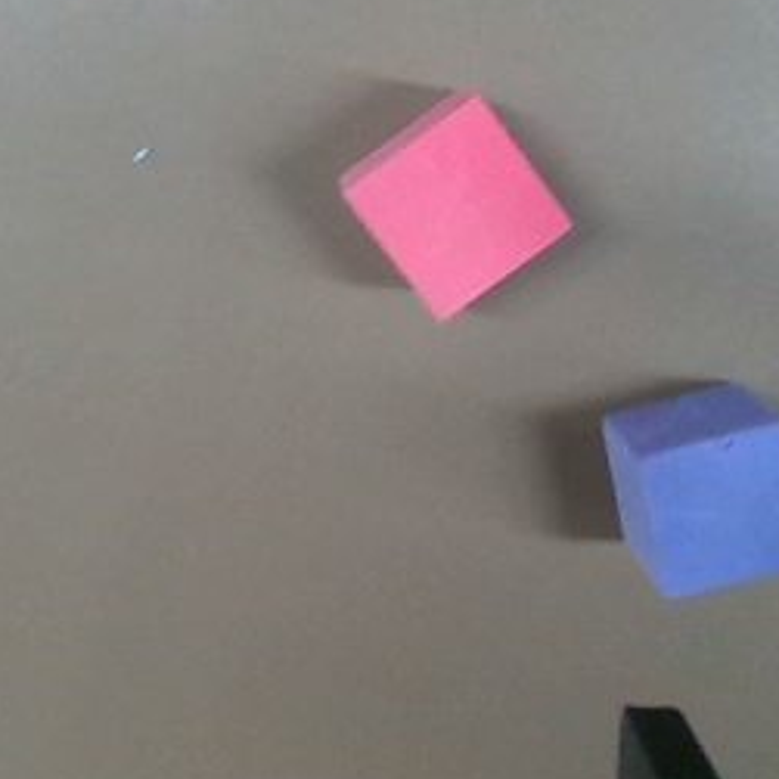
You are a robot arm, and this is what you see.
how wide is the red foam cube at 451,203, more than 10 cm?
no

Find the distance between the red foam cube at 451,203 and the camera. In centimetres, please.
43.3 cm

